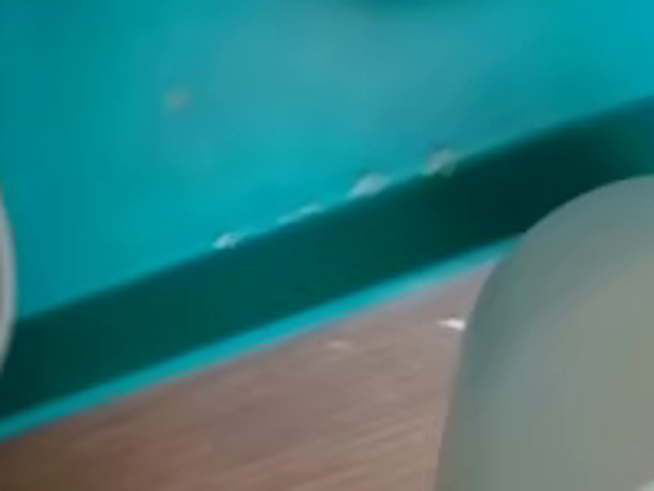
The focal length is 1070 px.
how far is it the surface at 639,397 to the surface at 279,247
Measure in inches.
The distance is about 5.2 inches.

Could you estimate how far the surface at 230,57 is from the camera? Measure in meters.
The surface at 230,57 sits about 0.179 meters away.

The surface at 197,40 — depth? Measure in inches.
Estimated at 6.9 inches.

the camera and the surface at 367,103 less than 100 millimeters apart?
no

